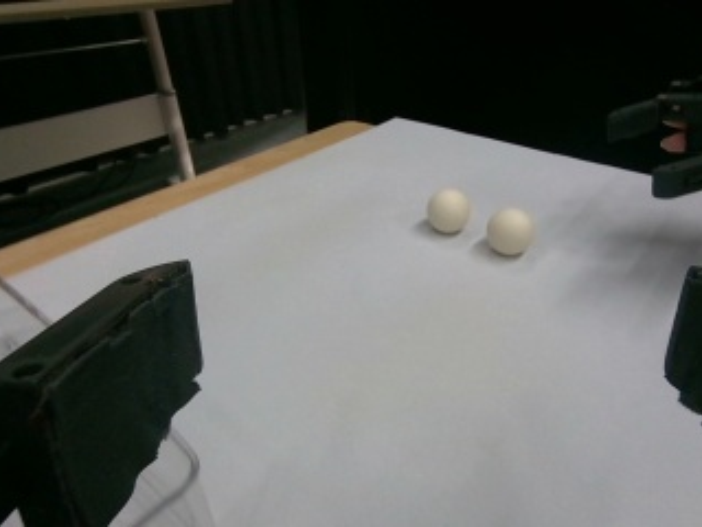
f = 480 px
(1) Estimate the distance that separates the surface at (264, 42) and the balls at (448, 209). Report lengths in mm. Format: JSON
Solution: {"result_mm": 2344}
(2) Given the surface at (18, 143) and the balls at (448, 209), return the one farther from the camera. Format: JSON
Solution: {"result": "surface at (18, 143)"}
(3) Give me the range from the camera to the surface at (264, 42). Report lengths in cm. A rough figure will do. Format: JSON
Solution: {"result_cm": 244}
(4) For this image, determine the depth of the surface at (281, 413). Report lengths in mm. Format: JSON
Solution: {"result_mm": 281}
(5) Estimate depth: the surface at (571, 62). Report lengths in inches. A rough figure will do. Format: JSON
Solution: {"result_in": 30}
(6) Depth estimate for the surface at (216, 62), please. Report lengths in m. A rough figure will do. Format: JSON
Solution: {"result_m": 2.27}
